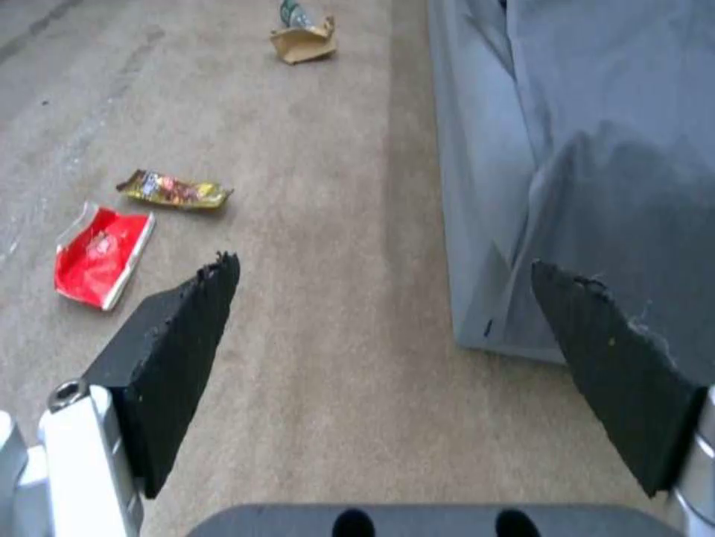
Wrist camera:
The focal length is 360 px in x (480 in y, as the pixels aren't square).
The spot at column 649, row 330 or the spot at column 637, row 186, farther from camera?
The spot at column 637, row 186 is the farther one.
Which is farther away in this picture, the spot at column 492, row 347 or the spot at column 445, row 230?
I'd go with the spot at column 445, row 230.
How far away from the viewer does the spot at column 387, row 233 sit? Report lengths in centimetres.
The camera is 65.7 cm from the spot at column 387, row 233.
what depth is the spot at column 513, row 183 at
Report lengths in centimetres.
Approximately 32.8 cm.
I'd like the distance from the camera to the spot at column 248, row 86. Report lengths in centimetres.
Around 89.9 cm.
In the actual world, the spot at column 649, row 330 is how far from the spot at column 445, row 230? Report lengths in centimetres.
58.5 cm or so.
